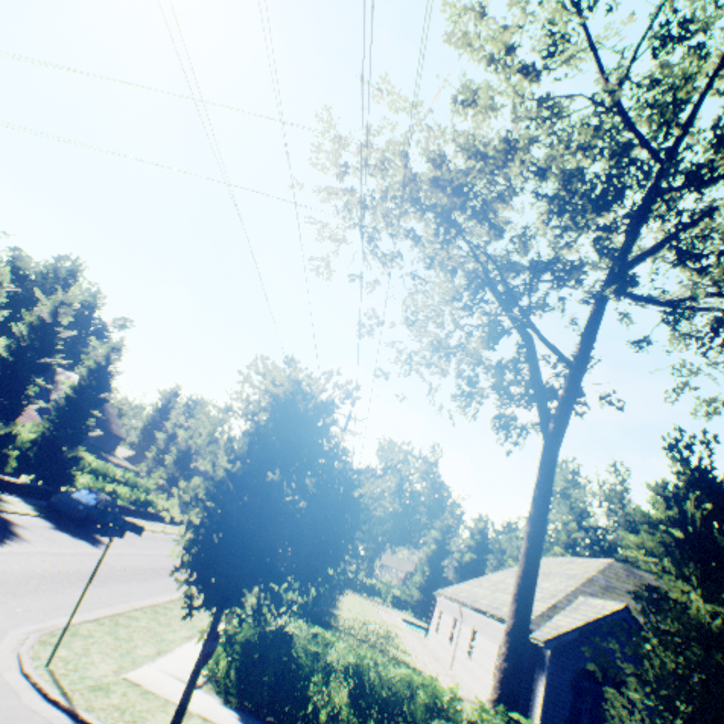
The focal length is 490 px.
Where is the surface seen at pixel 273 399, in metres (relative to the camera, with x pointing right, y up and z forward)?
(-1.65, -0.65, 8.80)

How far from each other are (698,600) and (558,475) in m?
68.4

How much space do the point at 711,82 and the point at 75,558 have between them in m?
24.0

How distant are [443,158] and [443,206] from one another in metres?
2.31

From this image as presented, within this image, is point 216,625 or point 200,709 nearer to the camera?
point 216,625

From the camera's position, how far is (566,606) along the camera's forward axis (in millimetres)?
21486

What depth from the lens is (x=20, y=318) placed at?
208 ft

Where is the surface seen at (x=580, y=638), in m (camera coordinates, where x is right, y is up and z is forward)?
(7.74, -9.83, 18.88)

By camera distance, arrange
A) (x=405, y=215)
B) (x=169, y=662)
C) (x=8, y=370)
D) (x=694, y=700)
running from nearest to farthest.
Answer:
(x=694, y=700) → (x=169, y=662) → (x=405, y=215) → (x=8, y=370)

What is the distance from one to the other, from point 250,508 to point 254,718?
182 inches

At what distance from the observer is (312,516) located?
839 centimetres

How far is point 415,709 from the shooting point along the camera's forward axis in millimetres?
9997

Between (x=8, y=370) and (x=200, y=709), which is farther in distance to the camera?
(x=8, y=370)

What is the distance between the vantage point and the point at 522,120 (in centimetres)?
1441

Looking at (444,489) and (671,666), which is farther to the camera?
(444,489)

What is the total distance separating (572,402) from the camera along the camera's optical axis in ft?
49.2

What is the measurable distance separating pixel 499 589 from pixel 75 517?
75.6 feet

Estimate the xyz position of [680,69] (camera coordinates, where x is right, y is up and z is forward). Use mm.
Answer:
(8231, 7657, 12694)

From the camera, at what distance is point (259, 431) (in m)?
8.88

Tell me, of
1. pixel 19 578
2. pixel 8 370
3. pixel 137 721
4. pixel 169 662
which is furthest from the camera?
pixel 8 370

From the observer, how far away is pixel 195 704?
30.5 feet

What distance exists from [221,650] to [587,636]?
46.7 feet

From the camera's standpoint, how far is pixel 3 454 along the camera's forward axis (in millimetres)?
24060
